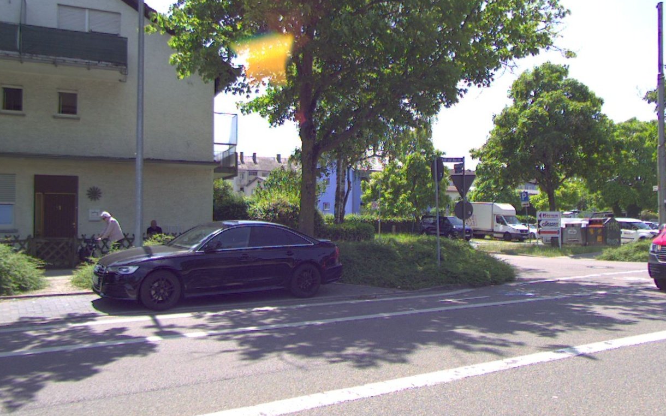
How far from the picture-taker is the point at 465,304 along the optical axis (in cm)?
919

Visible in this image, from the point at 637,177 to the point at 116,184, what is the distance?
2470 inches

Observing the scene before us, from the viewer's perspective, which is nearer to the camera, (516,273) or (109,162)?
(516,273)

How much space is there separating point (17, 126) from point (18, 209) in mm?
2530

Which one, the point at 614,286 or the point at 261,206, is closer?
the point at 614,286

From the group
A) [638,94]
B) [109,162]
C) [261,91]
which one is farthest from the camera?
[638,94]

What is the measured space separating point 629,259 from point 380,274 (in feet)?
40.2

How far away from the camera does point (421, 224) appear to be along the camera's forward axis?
46755mm

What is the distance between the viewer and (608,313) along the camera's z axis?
832 centimetres

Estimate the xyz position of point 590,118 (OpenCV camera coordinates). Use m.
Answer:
(13.07, -4.38, 27.75)

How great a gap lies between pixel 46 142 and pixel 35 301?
9892 millimetres

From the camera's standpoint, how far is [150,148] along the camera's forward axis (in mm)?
18454

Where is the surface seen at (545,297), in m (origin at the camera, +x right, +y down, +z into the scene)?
(3.93, 1.59, 10.11)

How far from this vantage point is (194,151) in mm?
19074

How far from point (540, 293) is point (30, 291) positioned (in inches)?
382

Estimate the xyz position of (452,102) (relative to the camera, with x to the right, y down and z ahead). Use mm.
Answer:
(3733, -3175, 16986)

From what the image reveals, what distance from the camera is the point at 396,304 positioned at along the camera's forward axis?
9.24m

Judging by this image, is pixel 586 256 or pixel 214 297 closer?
pixel 214 297

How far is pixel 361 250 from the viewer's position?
566 inches

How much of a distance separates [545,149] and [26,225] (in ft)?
86.7

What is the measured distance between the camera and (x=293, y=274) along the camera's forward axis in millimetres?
10544

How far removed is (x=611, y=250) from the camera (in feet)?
75.6

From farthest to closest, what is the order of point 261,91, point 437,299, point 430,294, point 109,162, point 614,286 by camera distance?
point 109,162 → point 261,91 → point 614,286 → point 430,294 → point 437,299
